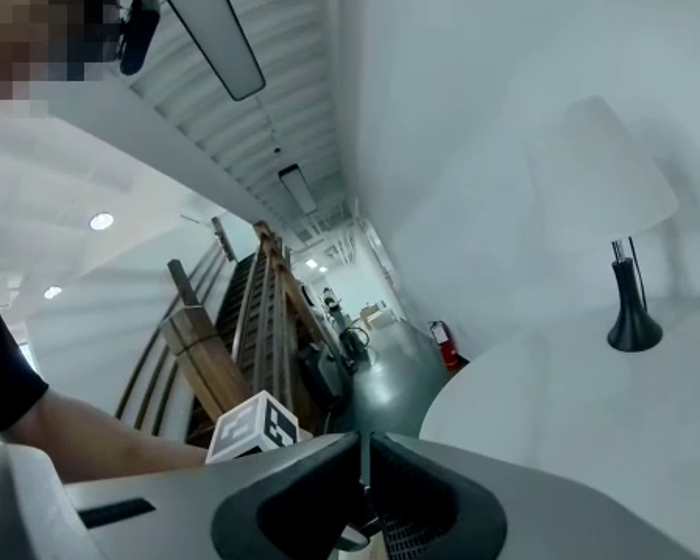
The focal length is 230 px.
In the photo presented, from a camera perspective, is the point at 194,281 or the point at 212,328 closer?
the point at 212,328

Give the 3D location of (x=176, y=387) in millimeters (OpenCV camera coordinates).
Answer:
(-1808, 1030, 1960)

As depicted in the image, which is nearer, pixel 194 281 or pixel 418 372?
pixel 418 372

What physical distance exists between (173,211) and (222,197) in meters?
2.755

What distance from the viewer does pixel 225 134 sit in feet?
5.506

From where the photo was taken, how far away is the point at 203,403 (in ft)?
2.724

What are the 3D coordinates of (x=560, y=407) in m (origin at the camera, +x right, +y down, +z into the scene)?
(0.295, 0.168, 0.222)

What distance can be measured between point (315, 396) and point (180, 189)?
4.177m

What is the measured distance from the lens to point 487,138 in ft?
2.022

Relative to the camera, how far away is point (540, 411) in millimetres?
241

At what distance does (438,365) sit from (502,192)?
6.039 feet

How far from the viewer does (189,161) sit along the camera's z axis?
152.3 centimetres

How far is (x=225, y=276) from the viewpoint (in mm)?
4194

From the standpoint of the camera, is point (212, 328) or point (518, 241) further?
point (212, 328)

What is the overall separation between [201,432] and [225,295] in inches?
100.86

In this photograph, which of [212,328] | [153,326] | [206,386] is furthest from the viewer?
[153,326]

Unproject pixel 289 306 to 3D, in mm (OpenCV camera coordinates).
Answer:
(-765, 320, 2893)

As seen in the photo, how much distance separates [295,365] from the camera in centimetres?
205.4

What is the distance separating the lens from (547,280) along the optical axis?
60.8 cm

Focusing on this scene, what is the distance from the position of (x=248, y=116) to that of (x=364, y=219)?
193.7 centimetres

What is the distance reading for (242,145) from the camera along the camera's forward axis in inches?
74.98

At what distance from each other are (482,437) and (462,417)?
6.7 centimetres

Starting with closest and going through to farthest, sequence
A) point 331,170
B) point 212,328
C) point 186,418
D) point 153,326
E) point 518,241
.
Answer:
point 518,241 → point 212,328 → point 186,418 → point 153,326 → point 331,170
